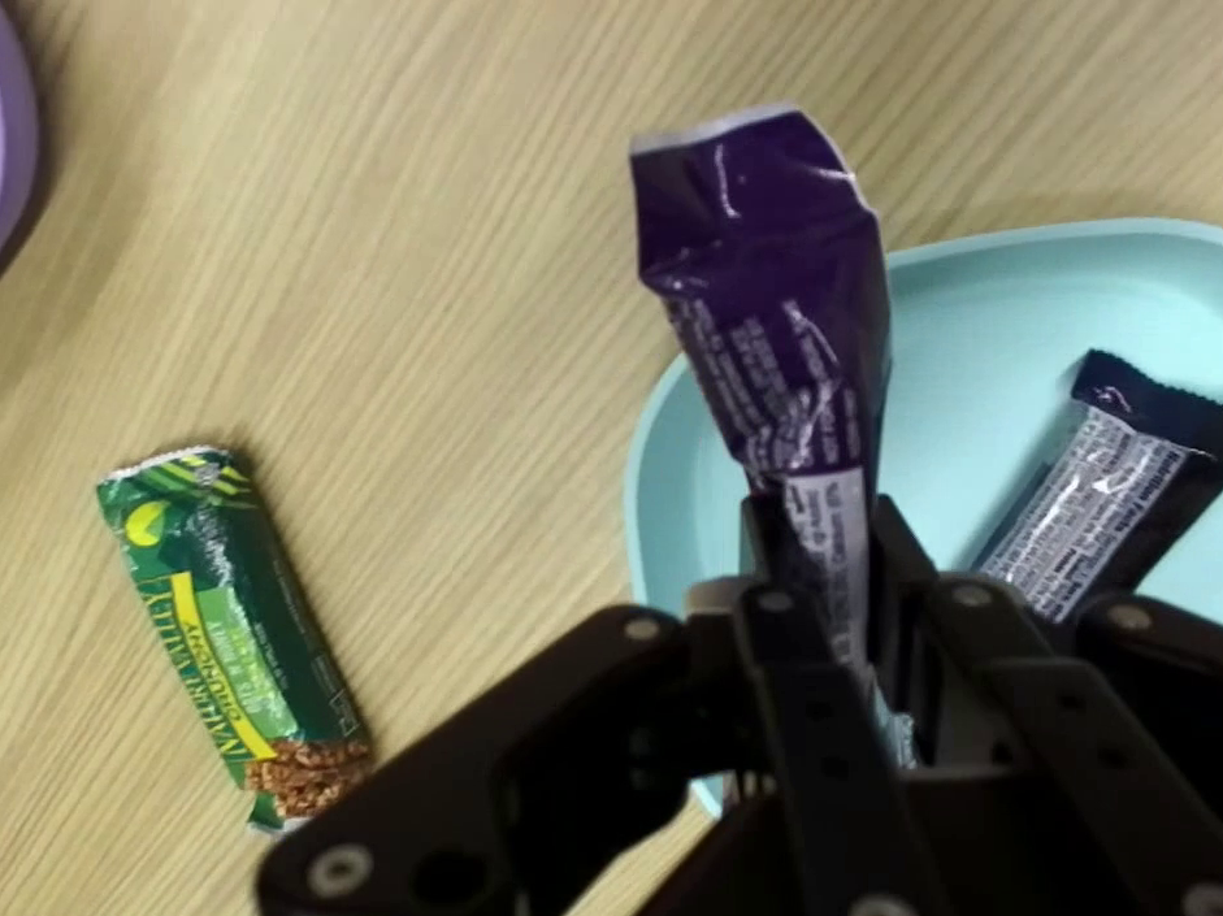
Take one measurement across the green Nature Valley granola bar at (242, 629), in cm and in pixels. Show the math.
Actual size ~ 4.4 cm
Edges: (172, 662), (304, 601)
Apparent size = sqrt((304 - 172)**2 + (662 - 601)**2) = 145 px
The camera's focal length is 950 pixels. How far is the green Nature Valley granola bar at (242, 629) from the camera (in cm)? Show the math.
Distance from the camera = focal length * actual size / apparent size = 950 * 4.4 / 145 = 28.8 cm
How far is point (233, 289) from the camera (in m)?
0.28
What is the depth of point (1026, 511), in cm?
24.9
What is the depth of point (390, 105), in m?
0.26
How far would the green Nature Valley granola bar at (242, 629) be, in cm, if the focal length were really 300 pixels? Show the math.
Distance from the camera = focal length * actual size / apparent size = 300 * 4.4 / 145 = 9.1 cm
